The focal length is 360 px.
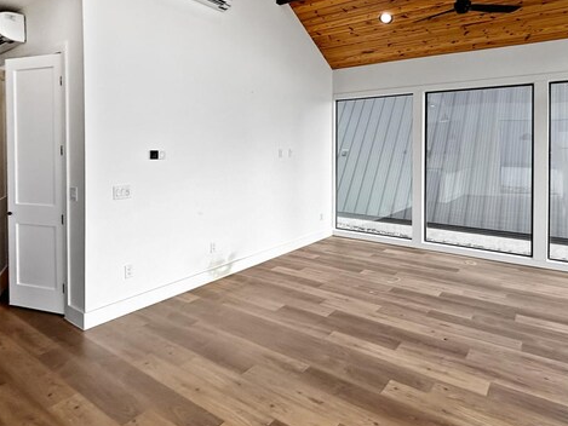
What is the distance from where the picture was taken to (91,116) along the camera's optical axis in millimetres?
3181

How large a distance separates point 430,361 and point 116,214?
2959 millimetres

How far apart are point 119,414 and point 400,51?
18.6ft

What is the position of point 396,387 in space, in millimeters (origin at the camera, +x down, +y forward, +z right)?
(1143, 2326, 744)

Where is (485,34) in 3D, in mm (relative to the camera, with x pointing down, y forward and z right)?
(-2413, 4521, 2718)

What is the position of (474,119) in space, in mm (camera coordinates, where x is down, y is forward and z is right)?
(-1445, 5213, 2931)

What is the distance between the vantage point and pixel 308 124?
594cm

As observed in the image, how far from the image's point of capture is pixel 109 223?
3.38 metres

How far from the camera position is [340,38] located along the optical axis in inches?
221

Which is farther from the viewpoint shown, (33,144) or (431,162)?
(431,162)

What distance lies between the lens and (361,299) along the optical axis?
149 inches

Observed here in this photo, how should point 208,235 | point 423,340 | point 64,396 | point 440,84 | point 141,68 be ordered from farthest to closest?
point 440,84, point 208,235, point 141,68, point 423,340, point 64,396

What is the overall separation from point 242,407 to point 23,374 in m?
1.59

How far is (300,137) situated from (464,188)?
273cm

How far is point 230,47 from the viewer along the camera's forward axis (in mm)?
4384

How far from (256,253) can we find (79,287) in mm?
2245

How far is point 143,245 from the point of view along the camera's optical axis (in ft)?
12.0

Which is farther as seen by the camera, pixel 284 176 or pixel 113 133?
pixel 284 176

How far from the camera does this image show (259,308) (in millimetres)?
3648

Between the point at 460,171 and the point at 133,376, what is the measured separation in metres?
5.08

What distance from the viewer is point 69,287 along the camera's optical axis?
3.44 m

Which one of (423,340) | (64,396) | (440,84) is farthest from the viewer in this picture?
(440,84)

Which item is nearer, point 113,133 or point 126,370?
point 126,370
